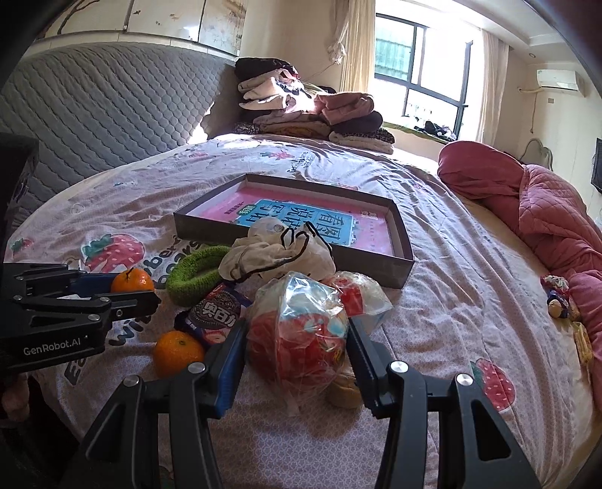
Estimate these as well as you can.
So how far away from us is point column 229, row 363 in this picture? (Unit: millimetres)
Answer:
~77 millimetres
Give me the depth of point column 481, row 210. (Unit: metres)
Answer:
~0.596 metres
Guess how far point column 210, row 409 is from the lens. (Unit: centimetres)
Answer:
~5.8 centimetres
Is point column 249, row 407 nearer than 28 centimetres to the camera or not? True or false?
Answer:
true
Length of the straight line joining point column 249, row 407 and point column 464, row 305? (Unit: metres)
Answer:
~0.256 metres
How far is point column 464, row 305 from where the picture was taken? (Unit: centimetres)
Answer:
~22.4 centimetres
